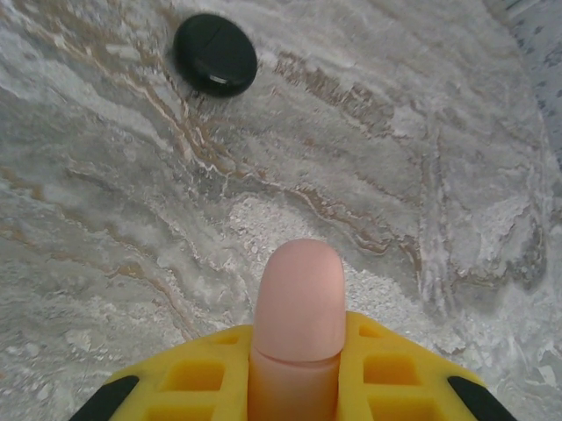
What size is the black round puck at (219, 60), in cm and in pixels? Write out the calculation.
Actual size ≈ 4.8 cm
Endpoints: (182, 24), (246, 87)
Size in pixels = sqrt((246 - 182)^2 + (87 - 24)^2) = 90 px
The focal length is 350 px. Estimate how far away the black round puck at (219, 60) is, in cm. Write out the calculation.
Distance = focal length * actual size / size in pixels = 350 * 4.8 / 90 = 18.7 cm
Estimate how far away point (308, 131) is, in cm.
24.3
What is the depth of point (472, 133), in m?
0.381
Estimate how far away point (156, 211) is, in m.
0.172
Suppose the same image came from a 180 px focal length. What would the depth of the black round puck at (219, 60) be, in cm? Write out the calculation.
Distance = focal length * actual size / size in pixels = 180 * 4.8 / 90 = 9.6 cm
